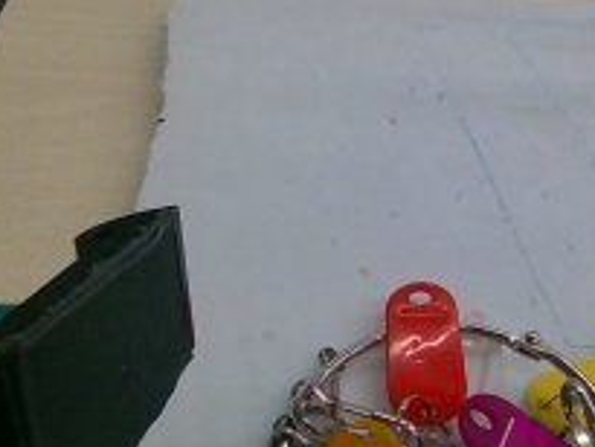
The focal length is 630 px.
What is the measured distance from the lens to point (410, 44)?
12.95 inches

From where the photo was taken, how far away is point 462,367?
0.568 ft

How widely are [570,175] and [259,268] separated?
5.48 inches

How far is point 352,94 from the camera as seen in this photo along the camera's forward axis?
0.295 meters

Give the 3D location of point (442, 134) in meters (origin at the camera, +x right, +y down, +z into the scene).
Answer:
(0.065, -0.039, 0.274)

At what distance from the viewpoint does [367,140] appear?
0.271 m

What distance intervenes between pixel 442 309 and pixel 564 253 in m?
0.067

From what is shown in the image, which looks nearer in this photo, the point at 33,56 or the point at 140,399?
the point at 140,399

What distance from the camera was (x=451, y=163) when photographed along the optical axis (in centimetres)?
26.0

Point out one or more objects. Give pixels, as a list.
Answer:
- ring [593,387]

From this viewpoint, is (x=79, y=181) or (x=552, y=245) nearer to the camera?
(x=552, y=245)

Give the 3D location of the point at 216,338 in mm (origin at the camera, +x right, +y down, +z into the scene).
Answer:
(-23, 35, 199)

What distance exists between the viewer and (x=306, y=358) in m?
0.194

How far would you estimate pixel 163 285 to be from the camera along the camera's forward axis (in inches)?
3.50

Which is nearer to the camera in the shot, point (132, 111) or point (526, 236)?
point (526, 236)

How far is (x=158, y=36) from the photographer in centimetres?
36.2

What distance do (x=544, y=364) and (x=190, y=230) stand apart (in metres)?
0.129

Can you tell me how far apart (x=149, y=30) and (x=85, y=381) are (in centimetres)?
32.7
